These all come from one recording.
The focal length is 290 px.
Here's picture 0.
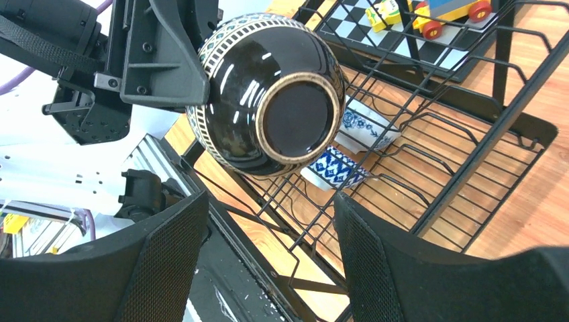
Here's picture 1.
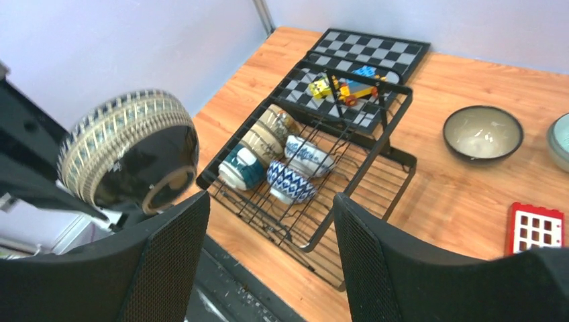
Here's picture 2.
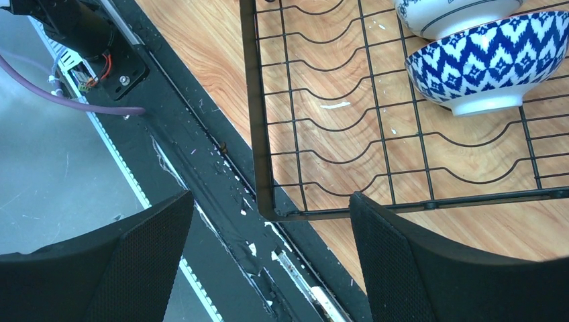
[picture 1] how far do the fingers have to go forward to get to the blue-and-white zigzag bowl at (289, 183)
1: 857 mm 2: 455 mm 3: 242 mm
3
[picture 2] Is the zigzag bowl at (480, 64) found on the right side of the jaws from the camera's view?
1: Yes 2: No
1
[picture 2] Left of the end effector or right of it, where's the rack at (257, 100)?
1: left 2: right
1
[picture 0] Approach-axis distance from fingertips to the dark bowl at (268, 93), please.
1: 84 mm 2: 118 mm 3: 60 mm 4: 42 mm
4
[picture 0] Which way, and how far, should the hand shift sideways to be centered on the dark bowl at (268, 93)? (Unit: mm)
Left: 1 mm
